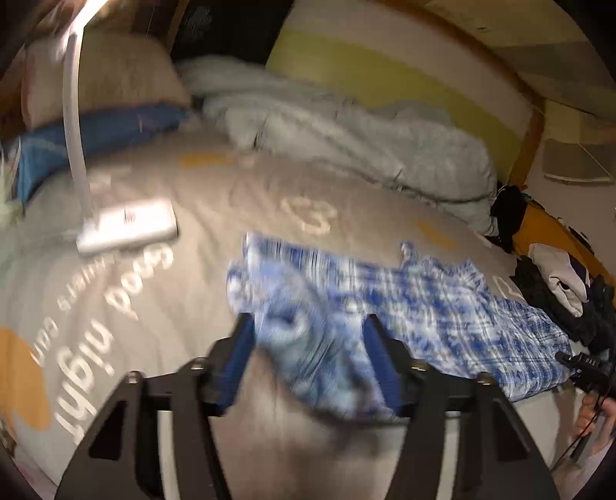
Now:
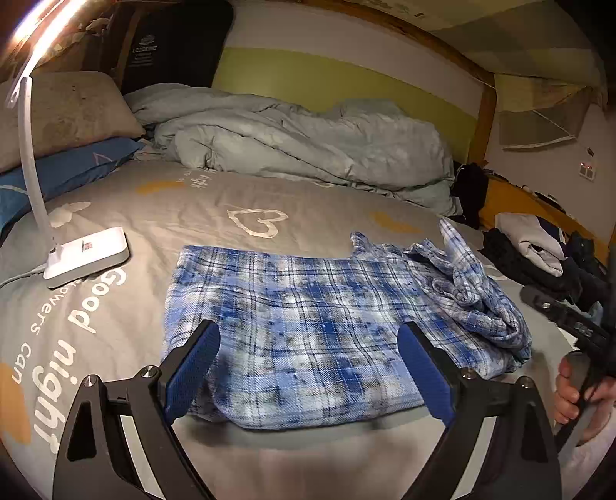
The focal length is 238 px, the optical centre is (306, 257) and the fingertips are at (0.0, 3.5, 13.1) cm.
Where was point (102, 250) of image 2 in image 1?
[147, 224]
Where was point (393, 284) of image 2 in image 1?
[442, 300]
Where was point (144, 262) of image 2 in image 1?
[194, 243]
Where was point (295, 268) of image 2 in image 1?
[356, 273]
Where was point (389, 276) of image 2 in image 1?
[439, 293]
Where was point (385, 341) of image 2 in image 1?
[432, 357]
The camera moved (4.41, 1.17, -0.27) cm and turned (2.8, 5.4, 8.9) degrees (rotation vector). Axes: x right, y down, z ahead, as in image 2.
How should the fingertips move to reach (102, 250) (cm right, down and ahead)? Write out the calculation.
Match in image 1: (147, 224)
Lens distortion: too large to triangulate
Depth: about 20.7 cm
Right of the camera: about -24.7 cm
Down from the camera: about -0.8 cm
From the fingertips = (right, down, depth) - fingertips = (-24.7, -0.8, 20.7) - (0.0, 3.5, 13.1) = (-24.7, -4.3, 7.6) cm
Between the fingers? no
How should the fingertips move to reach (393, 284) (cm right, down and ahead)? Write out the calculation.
Match in image 1: (442, 300)
Lens distortion: too large to triangulate
Depth: about 26.4 cm
Right of the camera: about 10.1 cm
Down from the camera: about 3.2 cm
From the fingertips = (right, down, depth) - fingertips = (10.1, 3.2, 26.4) - (0.0, 3.5, 13.1) = (10.1, -0.3, 13.3) cm
Between the fingers? no
